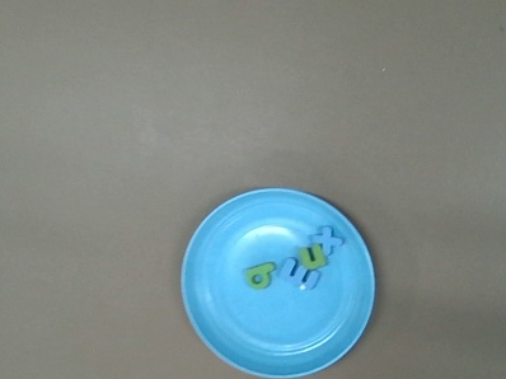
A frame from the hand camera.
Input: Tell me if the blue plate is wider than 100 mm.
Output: yes
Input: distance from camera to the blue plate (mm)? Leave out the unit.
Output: 526
